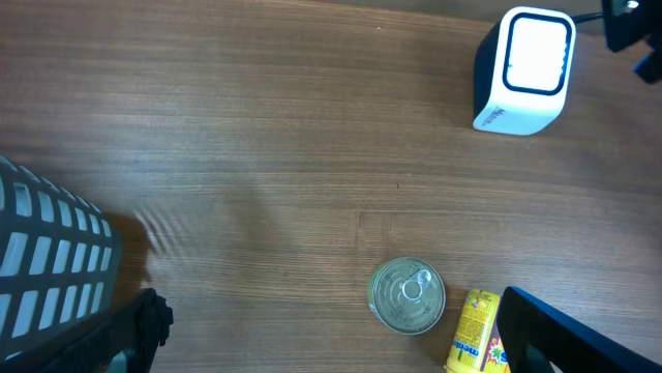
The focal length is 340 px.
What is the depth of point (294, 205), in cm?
38.2
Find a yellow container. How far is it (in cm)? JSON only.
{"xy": [477, 356], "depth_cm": 31.3}
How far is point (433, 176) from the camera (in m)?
0.406
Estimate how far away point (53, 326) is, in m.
0.234
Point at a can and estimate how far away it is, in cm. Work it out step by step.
Pixel: (405, 286)
Edges: (380, 267), (435, 322)
Apparent size = sqrt((435 - 380)^2 + (322 - 267)^2) = 78 px
Real size ≈ 7.8 cm
Depth = focal length * real size / apparent size = 340 * 7.8 / 78 = 34.0 cm
